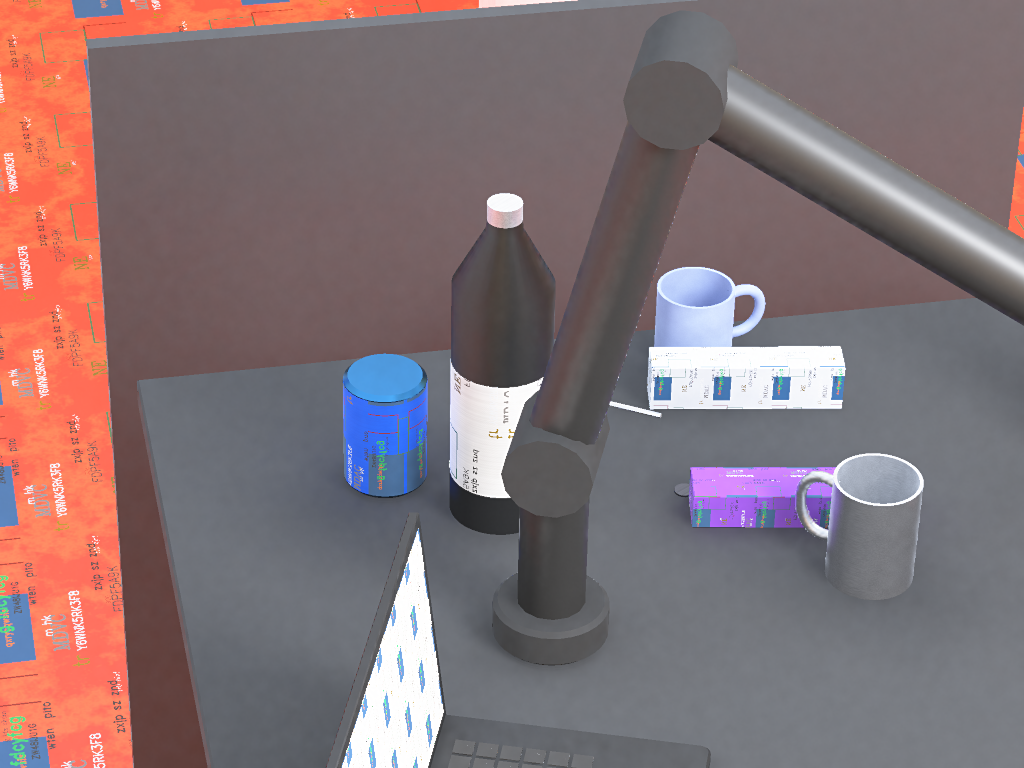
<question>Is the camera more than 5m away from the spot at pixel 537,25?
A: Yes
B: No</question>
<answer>B</answer>
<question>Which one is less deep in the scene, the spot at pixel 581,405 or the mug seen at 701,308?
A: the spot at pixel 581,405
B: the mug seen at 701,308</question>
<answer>A</answer>
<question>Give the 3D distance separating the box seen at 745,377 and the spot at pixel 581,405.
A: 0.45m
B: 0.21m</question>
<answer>A</answer>
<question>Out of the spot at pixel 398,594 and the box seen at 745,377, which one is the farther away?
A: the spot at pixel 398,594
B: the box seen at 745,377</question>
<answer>B</answer>
